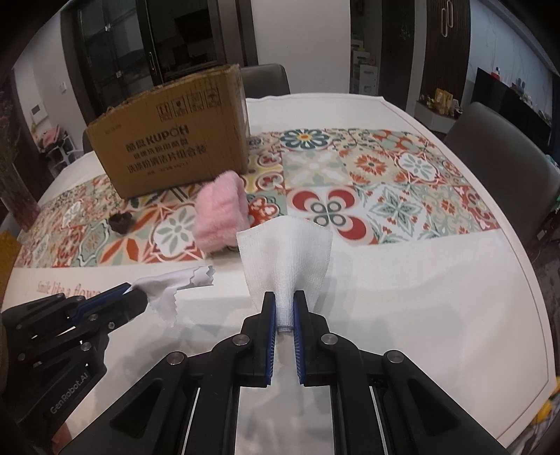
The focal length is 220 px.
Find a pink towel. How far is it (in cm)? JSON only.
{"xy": [221, 224], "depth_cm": 18.8}
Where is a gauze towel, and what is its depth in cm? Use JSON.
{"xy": [287, 252], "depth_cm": 12.7}
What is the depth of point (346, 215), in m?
0.241
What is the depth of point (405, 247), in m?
0.207
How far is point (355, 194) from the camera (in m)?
0.261
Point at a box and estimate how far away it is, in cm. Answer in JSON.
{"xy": [168, 147], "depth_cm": 24.3}
